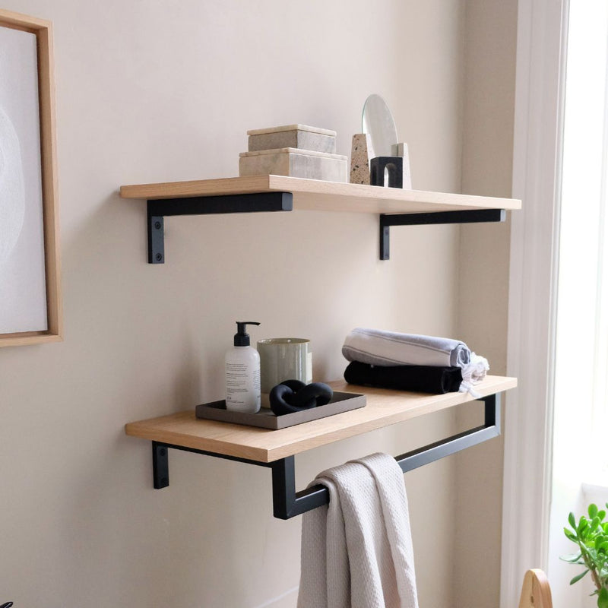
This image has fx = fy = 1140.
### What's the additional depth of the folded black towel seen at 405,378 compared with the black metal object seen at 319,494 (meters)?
0.36m

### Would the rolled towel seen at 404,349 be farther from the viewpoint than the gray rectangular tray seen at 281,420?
yep

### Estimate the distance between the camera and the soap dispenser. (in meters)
2.15m

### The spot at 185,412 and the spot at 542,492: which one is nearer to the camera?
the spot at 185,412

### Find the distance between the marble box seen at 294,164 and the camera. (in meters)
2.07m

